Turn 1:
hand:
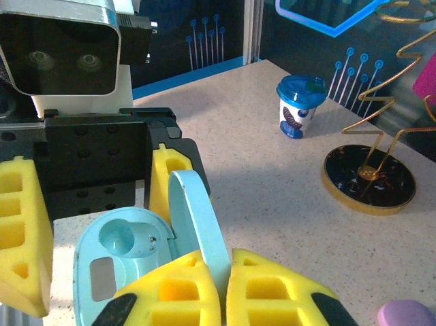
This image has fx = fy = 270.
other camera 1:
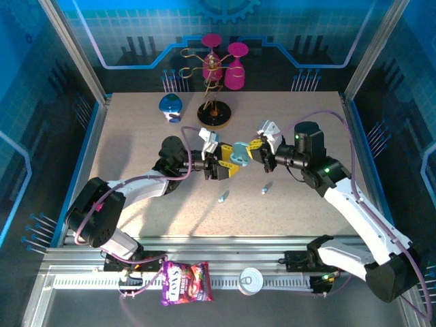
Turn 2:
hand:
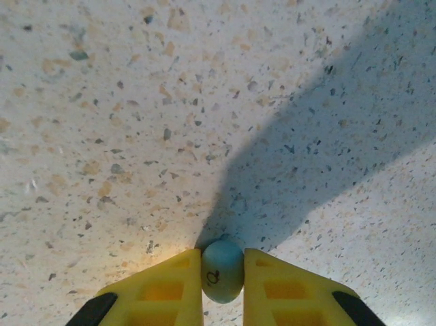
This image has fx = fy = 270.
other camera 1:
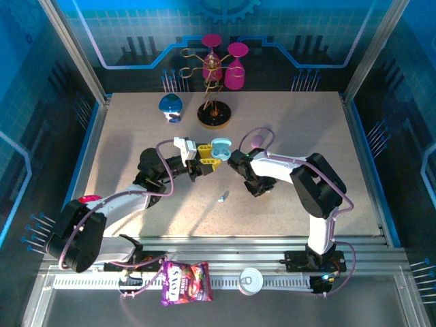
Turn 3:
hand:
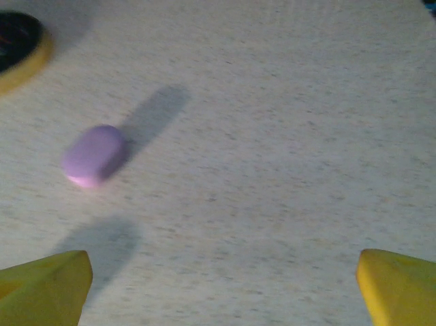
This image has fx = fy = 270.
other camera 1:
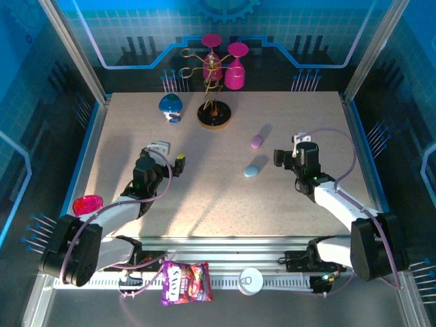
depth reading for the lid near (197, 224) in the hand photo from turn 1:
8.4 cm.
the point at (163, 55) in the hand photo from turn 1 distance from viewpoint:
74.8 cm.
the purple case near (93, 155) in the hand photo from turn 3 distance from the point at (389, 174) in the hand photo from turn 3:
26.7 cm.
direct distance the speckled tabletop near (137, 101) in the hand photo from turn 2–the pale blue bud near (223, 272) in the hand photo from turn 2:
5.6 cm.
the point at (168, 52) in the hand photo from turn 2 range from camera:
6.2 cm.
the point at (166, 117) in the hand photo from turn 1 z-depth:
17.0 cm.
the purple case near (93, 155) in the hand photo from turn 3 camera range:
22.6 cm.
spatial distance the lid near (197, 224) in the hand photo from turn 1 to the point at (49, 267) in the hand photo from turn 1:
7.2 cm.
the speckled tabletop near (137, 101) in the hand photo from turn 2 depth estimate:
6.4 cm.
